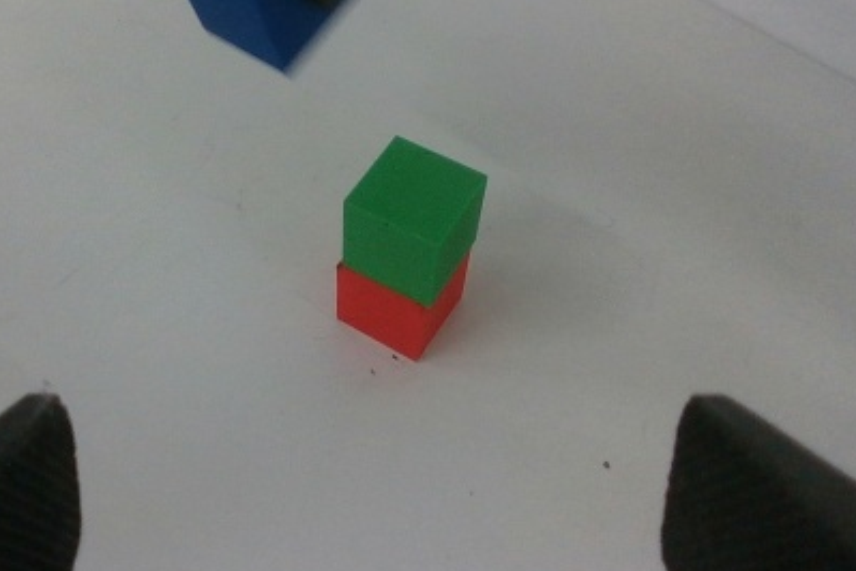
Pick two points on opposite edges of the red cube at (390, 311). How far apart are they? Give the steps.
Real span ≈ 6.2 cm
Edges: (337, 315), (455, 307)
Apparent span = sqrt((455 - 337)^2 + (315 - 307)^2) = 118 px
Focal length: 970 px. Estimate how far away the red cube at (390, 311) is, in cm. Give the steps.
Depth = focal length * real span / apparent span = 970 * 6.2 / 118 = 51.0 cm
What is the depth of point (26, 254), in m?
0.542
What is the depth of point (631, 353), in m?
0.515
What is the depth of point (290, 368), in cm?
50.1
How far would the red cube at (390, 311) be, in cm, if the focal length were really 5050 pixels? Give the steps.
Depth = focal length * real span / apparent span = 5050 * 6.2 / 118 = 265.3 cm
